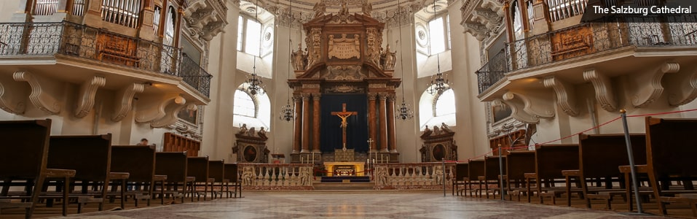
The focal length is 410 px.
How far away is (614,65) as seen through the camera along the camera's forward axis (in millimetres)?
7777

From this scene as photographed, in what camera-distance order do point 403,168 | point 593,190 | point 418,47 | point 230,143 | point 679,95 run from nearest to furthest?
point 593,190
point 679,95
point 403,168
point 230,143
point 418,47

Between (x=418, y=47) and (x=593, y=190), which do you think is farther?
(x=418, y=47)

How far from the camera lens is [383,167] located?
11.6 meters

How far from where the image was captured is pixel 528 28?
934cm

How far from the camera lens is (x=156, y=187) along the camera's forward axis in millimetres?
8352

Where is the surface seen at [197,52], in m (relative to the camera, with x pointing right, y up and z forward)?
(-5.06, 1.90, 13.91)

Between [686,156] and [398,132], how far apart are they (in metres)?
15.8

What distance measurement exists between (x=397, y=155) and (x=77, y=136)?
46.7 ft

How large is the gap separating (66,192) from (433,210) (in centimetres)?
311

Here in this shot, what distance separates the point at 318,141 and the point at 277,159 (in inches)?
79.7

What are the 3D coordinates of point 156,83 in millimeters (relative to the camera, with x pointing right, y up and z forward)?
(-4070, 549, 8797)

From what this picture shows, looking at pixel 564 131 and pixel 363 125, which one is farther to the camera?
pixel 363 125

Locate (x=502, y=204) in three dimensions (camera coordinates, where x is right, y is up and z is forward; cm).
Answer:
(171, -106, 461)

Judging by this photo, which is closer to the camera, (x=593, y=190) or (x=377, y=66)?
(x=593, y=190)

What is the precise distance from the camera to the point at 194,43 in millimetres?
13516

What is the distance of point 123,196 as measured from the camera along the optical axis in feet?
14.0

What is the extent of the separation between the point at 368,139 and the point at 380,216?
14178 mm

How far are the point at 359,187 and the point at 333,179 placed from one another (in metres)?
2.02

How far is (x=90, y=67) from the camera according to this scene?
25.3 feet

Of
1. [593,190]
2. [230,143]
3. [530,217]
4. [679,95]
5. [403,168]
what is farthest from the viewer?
[230,143]

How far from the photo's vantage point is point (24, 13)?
26.7ft

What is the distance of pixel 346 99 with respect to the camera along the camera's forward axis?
60.6 feet
